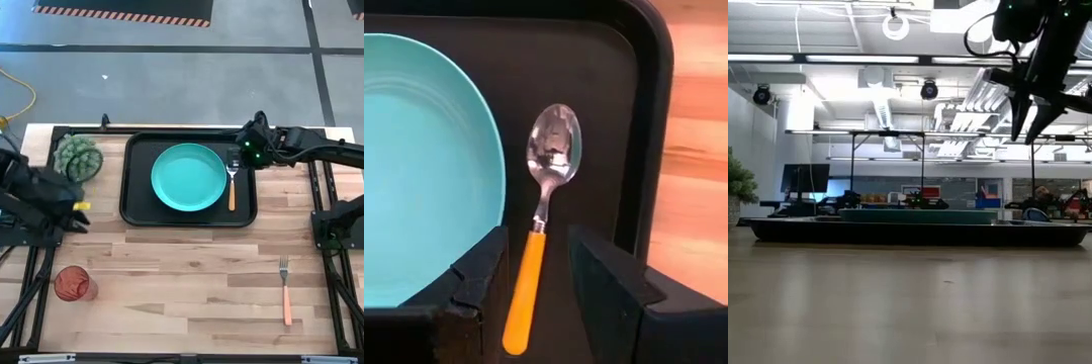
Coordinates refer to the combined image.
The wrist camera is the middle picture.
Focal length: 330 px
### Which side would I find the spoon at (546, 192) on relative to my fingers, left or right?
Right

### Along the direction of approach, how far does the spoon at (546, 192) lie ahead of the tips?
14.5 cm

